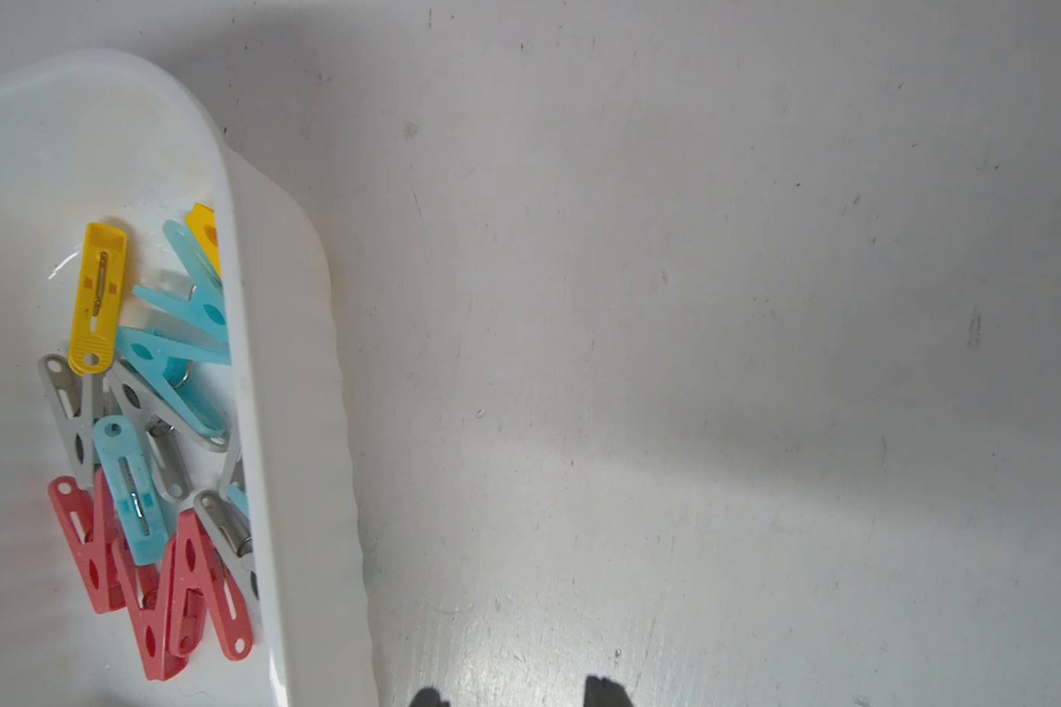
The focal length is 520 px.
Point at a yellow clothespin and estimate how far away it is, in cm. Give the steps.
Location: (105, 242)
Opposite edges: (87, 373), (108, 226)
Span in the image = √((108 - 87)² + (373 - 226)²) = 148 px
Real span ≈ 5.4 cm
Distance from the camera = focal length · real span / span in the image = 520 · 5.4 / 148 = 19.0 cm
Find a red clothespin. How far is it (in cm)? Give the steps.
Location: (70, 498)
Opposite edges: (62, 476), (112, 610)
Span in the image = √((112 - 62)² + (610 - 476)²) = 143 px
Real span ≈ 5.7 cm
Distance from the camera = focal length · real span / span in the image = 520 · 5.7 / 143 = 20.7 cm
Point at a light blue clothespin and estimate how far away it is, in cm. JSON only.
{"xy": [203, 309], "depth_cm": 18.8}
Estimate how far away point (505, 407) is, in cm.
17.5
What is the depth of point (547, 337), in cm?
17.1
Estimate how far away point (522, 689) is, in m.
0.176
